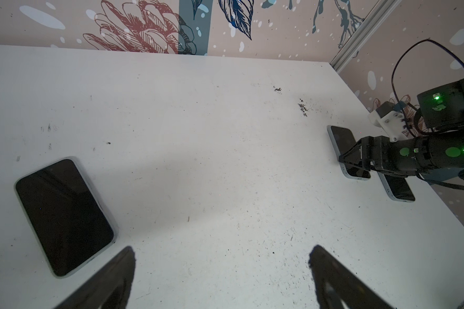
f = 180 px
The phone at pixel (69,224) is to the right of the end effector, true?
No.
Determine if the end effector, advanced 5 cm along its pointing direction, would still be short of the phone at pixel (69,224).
Yes.
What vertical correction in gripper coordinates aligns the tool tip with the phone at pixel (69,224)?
Down 10.1 cm.
